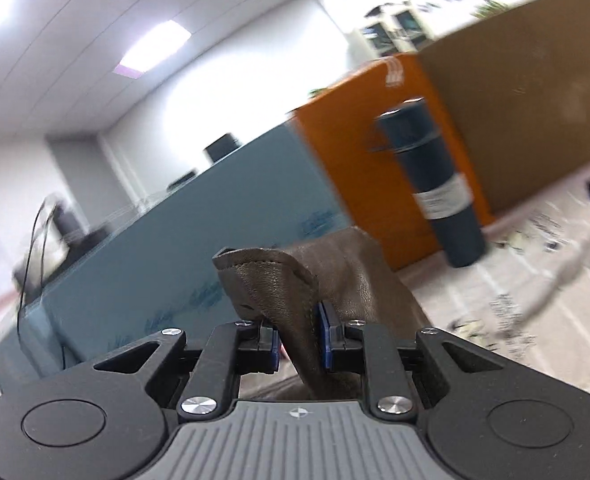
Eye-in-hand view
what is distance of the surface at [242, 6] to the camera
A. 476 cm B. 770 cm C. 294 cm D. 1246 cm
C
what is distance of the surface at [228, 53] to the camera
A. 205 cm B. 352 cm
B
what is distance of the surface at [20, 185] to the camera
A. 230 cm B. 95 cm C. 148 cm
A
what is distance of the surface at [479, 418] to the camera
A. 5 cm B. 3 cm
A
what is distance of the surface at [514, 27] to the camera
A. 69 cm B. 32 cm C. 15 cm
B
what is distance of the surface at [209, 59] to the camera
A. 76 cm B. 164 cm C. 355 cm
C
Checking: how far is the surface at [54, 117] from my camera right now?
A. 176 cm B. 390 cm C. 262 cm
C
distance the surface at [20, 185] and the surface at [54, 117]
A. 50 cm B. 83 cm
B
